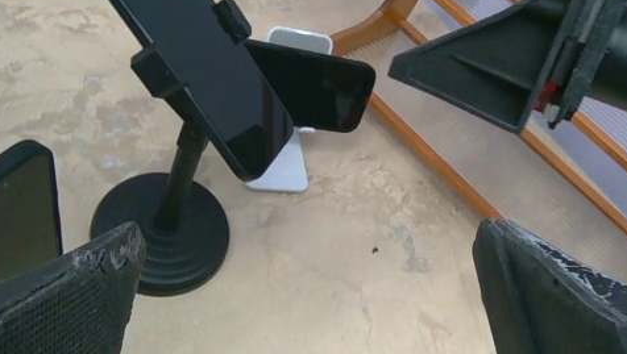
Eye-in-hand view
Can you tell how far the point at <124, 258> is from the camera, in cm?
Approx. 14.0 cm
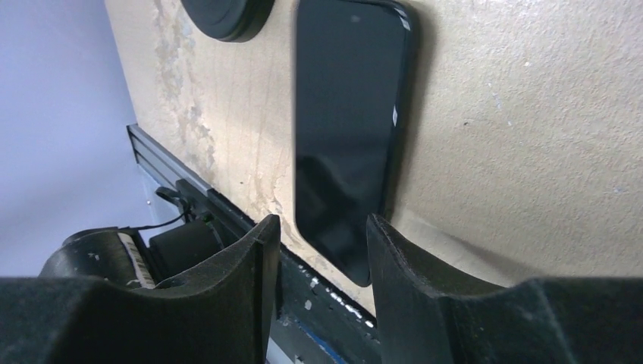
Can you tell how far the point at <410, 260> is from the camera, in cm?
Approx. 9.1 cm
